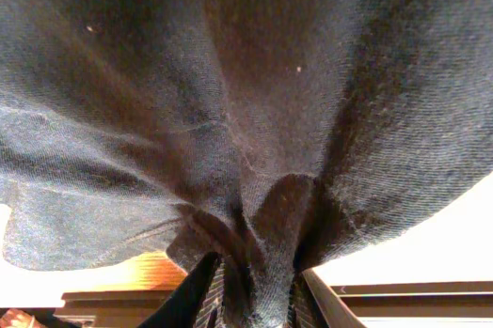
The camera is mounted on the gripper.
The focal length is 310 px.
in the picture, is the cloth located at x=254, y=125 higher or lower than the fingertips higher
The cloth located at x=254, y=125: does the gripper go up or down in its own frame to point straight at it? up
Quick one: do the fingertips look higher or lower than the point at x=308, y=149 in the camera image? lower
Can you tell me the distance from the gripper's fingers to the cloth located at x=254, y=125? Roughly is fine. 4 centimeters
